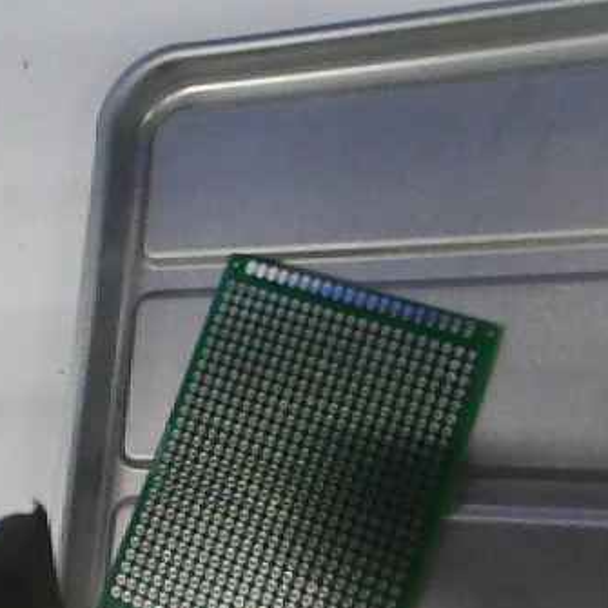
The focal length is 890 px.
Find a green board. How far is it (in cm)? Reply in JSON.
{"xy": [276, 549], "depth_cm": 17.6}
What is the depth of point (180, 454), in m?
0.187
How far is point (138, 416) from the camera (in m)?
0.193
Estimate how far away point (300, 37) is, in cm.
19.5
